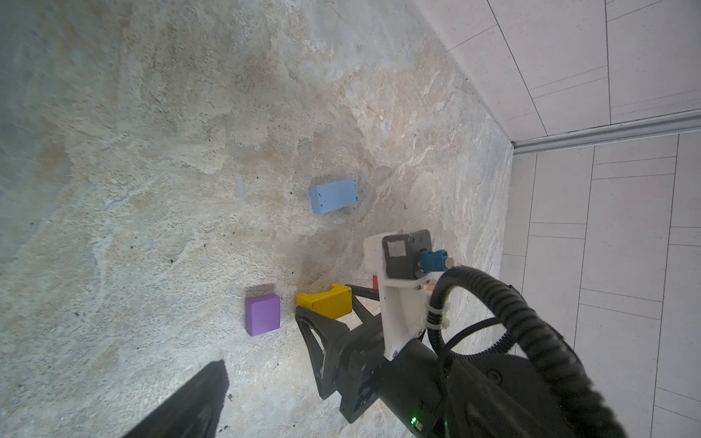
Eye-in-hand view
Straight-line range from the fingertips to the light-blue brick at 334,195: 0.203 m.
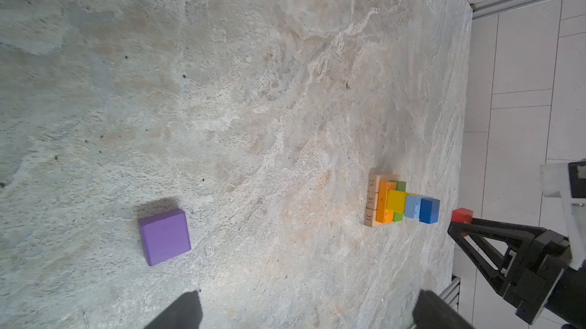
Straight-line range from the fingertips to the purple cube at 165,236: 0.136 m.
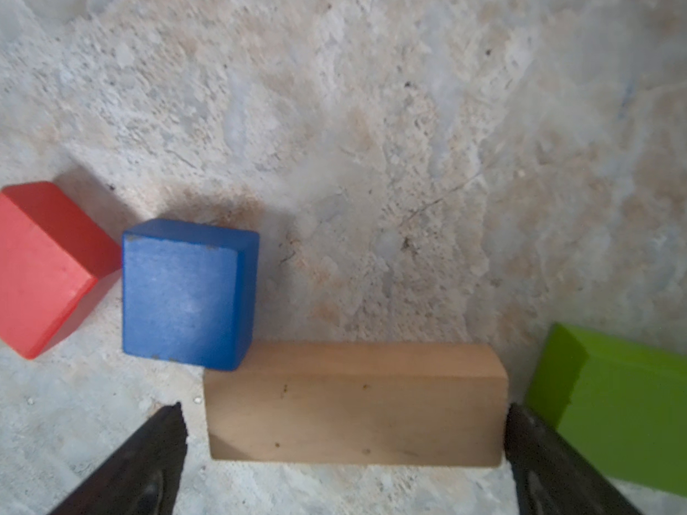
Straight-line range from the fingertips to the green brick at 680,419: 0.083 m.
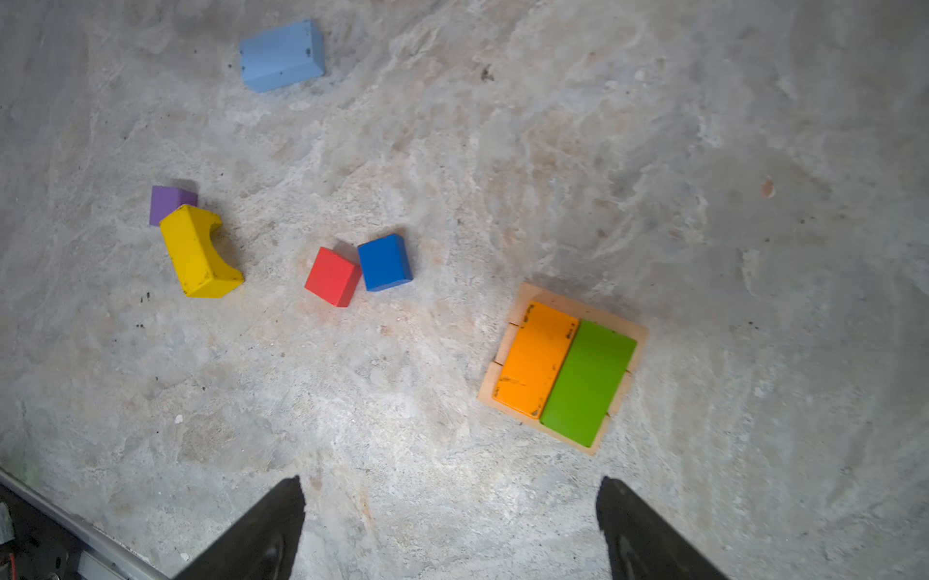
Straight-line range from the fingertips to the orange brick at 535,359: 0.105 m.
